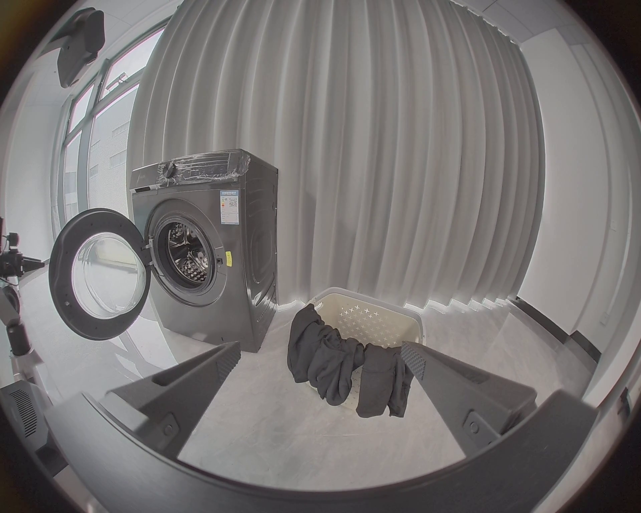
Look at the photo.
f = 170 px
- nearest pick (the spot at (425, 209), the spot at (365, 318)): the spot at (365, 318)
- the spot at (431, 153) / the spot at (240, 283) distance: 1148 millimeters
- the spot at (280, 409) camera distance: 487 millimeters
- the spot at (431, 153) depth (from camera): 782 millimeters
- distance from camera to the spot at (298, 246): 1035 millimeters
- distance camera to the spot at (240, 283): 584 millimeters
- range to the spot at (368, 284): 1072 millimeters
